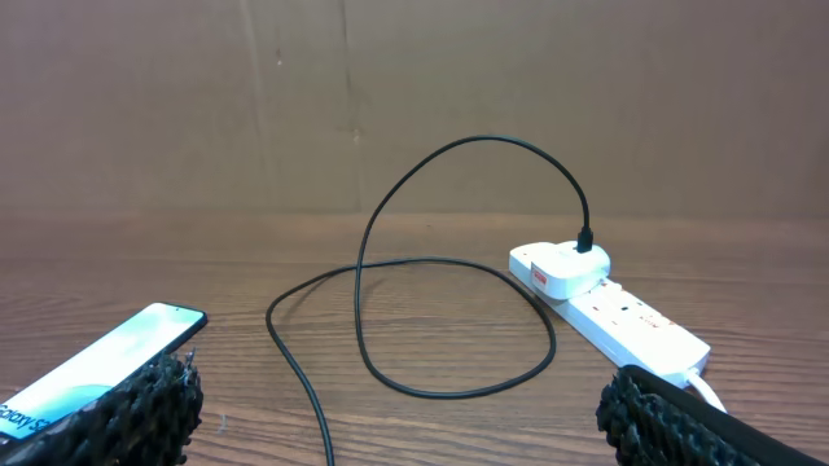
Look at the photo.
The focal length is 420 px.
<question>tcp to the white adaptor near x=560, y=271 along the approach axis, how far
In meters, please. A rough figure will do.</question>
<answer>0.26 meters</answer>
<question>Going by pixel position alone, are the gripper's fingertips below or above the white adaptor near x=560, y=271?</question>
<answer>below</answer>
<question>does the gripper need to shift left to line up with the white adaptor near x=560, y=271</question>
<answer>no</answer>
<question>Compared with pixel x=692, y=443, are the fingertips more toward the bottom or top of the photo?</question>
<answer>top</answer>
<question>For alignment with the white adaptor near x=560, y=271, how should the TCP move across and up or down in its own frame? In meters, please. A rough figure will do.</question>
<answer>right 0.13 meters, then down 0.12 meters</answer>
